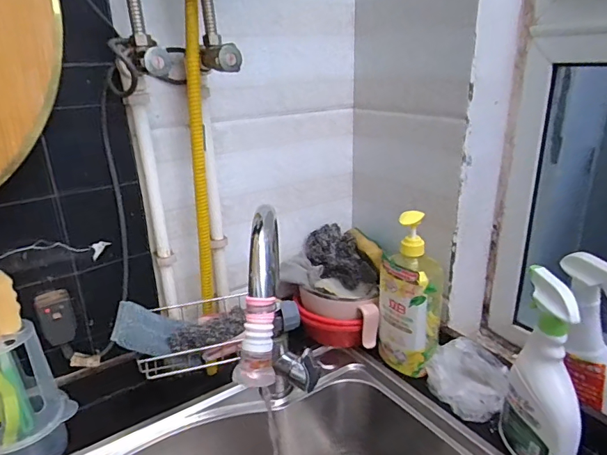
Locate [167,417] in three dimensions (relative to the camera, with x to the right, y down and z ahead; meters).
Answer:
(-0.208, 0.291, 0.683)

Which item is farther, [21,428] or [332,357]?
[332,357]

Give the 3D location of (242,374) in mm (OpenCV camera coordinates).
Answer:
(-58, 140, 427)

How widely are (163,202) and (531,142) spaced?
0.569 m

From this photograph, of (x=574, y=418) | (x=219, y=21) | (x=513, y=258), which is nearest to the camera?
(x=574, y=418)

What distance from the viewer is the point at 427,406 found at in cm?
66.1

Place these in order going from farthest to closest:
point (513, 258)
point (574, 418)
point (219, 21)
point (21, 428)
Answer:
point (513, 258), point (219, 21), point (21, 428), point (574, 418)

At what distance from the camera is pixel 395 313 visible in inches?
28.21

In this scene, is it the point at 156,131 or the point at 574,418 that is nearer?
the point at 574,418

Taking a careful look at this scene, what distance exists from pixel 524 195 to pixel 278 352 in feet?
1.518

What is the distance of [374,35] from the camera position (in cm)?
76.8

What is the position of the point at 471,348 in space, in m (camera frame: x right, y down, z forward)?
(0.264, 0.190, 0.702)

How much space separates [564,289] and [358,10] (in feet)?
1.838

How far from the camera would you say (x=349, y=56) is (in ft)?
2.634

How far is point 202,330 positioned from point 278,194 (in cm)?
31.9

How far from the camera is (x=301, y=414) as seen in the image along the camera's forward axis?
30.88 inches

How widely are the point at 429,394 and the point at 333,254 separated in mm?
288

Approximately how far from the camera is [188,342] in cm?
56.7

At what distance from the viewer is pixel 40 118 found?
49.4 centimetres

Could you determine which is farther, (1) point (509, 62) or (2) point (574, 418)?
(1) point (509, 62)

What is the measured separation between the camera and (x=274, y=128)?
771 mm

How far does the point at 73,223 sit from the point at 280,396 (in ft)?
1.330

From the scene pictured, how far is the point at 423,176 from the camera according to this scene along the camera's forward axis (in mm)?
740
